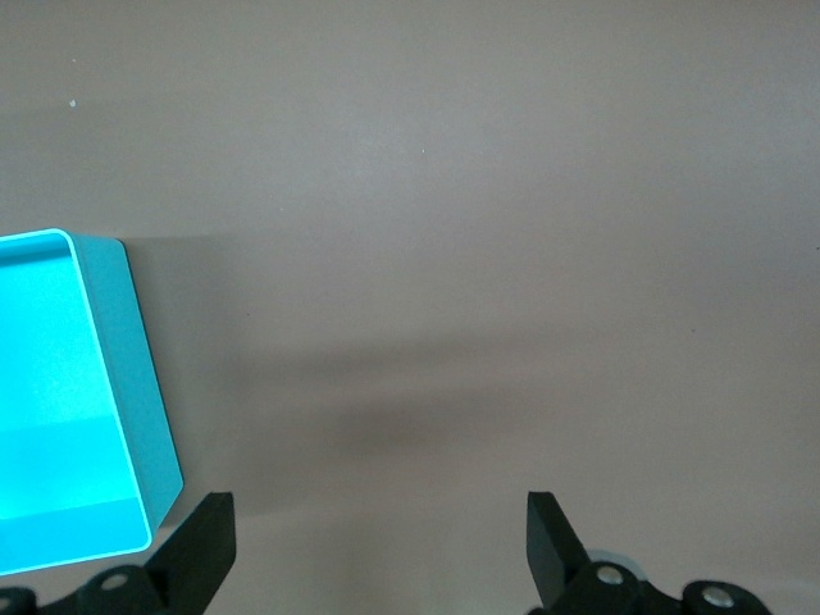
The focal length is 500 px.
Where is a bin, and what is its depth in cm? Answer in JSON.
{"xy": [141, 399], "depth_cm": 52.3}
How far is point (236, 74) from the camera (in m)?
0.517
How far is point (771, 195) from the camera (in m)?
0.562
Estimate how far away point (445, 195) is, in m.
0.548
